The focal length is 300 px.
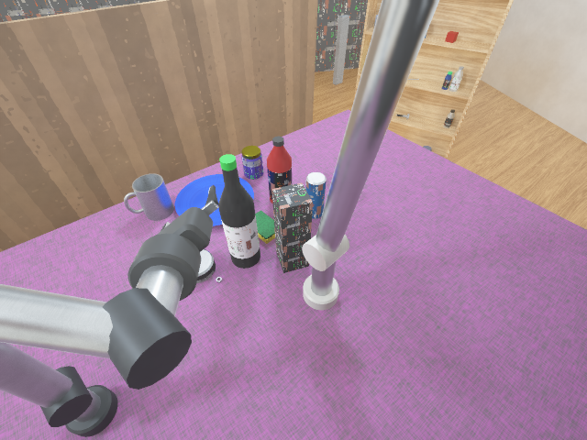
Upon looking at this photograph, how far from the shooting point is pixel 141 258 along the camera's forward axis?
308 millimetres

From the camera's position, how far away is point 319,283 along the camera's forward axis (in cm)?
63.6

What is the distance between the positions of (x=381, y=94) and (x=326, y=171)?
727 millimetres

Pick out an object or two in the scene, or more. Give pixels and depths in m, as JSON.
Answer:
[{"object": "bottle", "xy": [238, 217], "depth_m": 0.635}, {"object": "can", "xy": [316, 192], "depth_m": 0.807}, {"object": "mug", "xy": [151, 200], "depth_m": 0.827}]

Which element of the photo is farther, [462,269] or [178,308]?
[462,269]

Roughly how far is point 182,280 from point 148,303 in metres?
0.06

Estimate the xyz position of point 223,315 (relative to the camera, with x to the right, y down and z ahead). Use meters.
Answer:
(-0.156, 0.213, 0.675)

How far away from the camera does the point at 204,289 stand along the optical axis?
722 millimetres

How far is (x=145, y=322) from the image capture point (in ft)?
0.80

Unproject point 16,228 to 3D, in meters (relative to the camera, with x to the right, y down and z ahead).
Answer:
(-0.928, 0.029, 1.021)

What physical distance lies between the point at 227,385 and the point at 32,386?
0.30 m

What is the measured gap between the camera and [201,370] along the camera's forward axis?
1.953ft

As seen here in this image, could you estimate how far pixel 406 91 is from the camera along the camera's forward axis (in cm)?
247.8

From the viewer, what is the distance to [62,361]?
608 mm

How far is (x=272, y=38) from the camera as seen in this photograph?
121.0cm

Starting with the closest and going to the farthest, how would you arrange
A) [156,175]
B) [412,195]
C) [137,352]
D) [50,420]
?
1. [137,352]
2. [50,420]
3. [156,175]
4. [412,195]

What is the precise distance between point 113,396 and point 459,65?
2.64 meters

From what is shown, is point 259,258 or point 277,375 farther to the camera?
point 259,258
